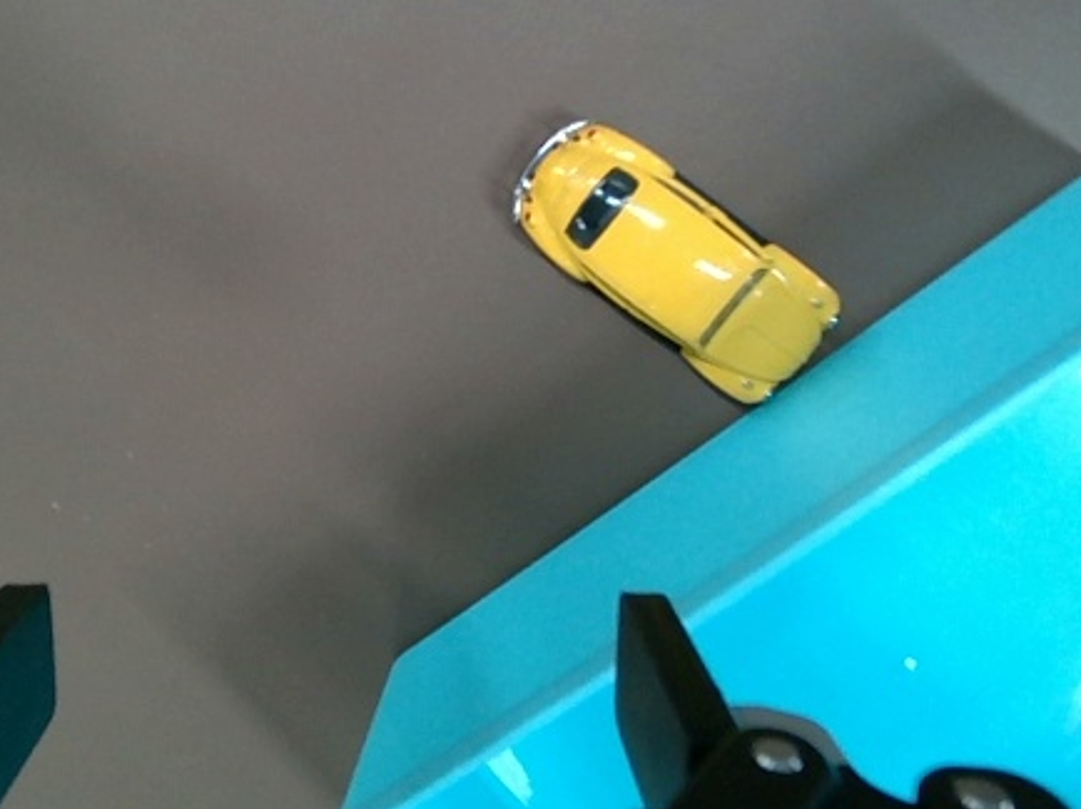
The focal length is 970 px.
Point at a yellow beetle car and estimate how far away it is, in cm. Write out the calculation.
Pixel: (608, 210)
Opposite edges: (537, 156), (805, 359)
Size in pixels = sqrt((805 - 537)^2 + (359 - 156)^2) = 336 px
Real size: about 10.7 cm
Distance from the camera = focal length * real size / size in pixels = 970 * 10.7 / 336 = 30.9 cm
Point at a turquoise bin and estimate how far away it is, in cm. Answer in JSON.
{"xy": [930, 556], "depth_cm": 33.3}
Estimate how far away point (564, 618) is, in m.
0.287
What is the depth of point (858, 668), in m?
0.343
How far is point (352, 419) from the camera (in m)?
0.340
